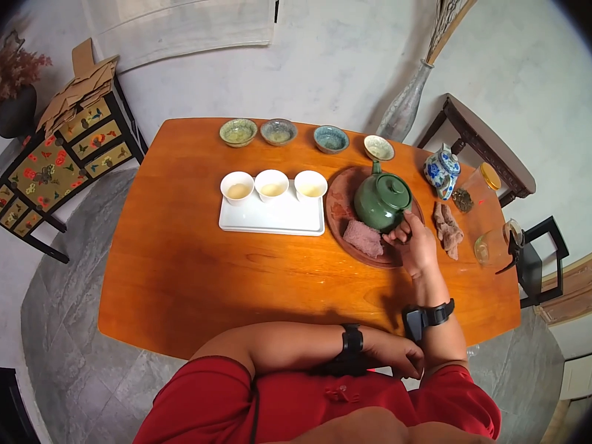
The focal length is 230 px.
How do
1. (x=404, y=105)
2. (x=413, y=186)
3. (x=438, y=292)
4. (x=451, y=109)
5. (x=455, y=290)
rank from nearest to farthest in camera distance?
(x=438, y=292) → (x=455, y=290) → (x=413, y=186) → (x=451, y=109) → (x=404, y=105)

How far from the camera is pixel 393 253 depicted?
442 millimetres

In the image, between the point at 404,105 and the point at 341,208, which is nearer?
the point at 341,208

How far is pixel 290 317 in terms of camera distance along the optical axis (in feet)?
1.247

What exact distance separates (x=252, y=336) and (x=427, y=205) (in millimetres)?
509

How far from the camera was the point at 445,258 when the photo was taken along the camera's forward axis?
1.538ft

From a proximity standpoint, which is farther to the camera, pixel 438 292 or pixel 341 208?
pixel 341 208

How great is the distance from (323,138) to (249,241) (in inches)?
12.53

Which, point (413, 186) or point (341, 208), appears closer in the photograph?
point (341, 208)

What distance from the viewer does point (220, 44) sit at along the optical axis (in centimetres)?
70.0

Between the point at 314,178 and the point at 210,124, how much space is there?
34.1 centimetres

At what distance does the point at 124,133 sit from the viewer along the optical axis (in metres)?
0.691

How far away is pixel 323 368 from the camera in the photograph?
306mm

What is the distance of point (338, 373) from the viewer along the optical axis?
30.4 centimetres

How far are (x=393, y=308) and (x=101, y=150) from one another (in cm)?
113.6

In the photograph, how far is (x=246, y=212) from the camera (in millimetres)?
431

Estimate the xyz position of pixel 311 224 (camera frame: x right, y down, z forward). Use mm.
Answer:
(30, 5, 445)

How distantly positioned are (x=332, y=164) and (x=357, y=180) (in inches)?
2.98

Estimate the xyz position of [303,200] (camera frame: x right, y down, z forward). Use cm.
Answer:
(1.5, -4.3, 45.3)

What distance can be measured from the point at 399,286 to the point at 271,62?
1098 mm

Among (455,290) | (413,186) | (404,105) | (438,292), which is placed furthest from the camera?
(404,105)

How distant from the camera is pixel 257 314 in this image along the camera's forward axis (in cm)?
37.4

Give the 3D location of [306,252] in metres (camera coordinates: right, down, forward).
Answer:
(0.020, 0.058, 0.434)
